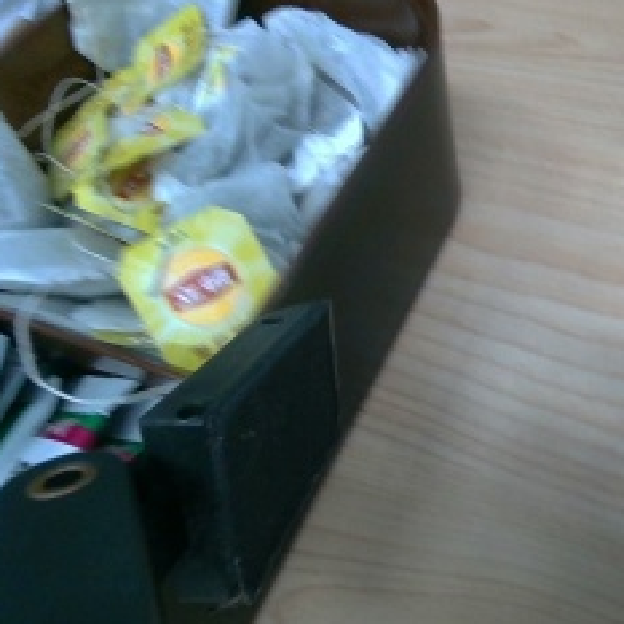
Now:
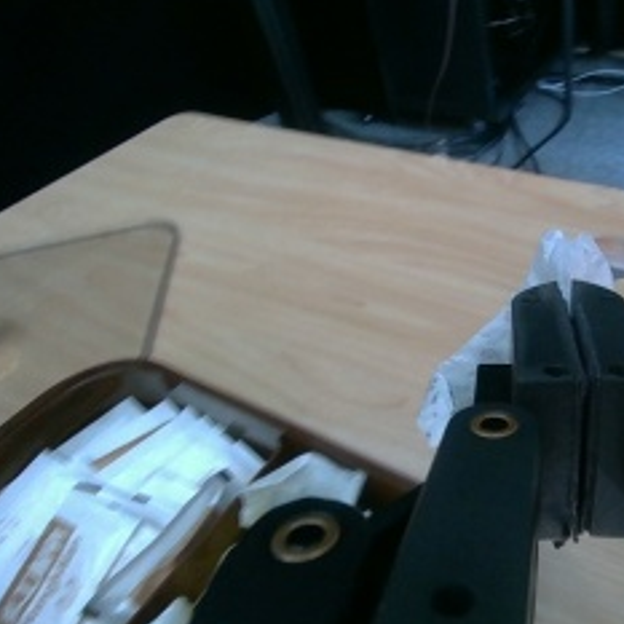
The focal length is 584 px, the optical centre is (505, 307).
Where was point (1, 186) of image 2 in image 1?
out of view
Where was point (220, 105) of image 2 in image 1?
out of view
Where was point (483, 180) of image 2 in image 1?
out of view
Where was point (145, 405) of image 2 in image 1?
out of view
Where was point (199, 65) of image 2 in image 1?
out of view
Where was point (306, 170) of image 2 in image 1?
out of view
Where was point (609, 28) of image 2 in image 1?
out of view
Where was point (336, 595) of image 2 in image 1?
on the gripper
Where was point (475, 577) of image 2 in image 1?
on the gripper
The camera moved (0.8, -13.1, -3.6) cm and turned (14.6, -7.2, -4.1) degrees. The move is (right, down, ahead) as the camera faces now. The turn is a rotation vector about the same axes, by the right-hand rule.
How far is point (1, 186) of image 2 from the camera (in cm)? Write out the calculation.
Match in image 1: out of view, so can't triangulate
Estimated depth ~ 96.3 cm
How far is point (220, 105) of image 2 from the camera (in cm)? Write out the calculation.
Match in image 1: out of view, so can't triangulate
Estimated depth ~ 140.0 cm
